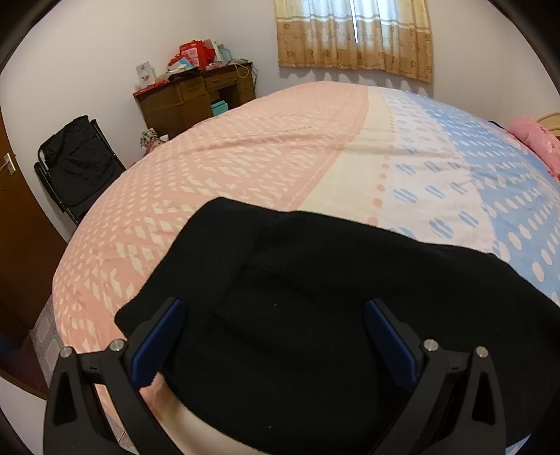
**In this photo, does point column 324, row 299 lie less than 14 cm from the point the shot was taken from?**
yes

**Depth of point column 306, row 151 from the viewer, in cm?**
Looks like 27.0 cm.

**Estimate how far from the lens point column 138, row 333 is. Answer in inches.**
It's about 2.8 in away.

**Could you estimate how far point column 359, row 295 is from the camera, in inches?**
I'd say 4.2 in.

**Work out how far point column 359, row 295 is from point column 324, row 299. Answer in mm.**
Roughly 19 mm in a straight line.

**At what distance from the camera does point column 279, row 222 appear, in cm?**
13.6 cm, roughly.

